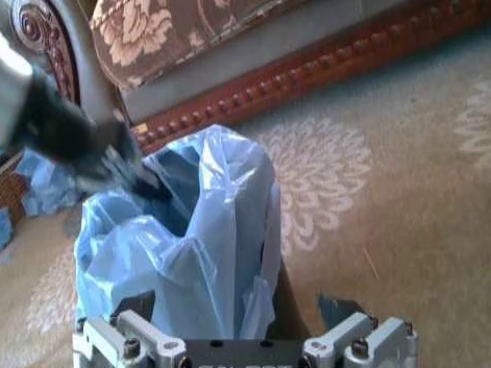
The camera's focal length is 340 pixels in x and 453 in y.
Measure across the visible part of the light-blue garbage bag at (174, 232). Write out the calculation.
True size ≈ 22.9 cm
Opposite edges: (80, 232), (279, 232)
Size in the image = 279 − 80 = 199 px
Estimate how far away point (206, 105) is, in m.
0.937
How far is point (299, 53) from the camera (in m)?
0.836
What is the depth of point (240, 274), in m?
0.302
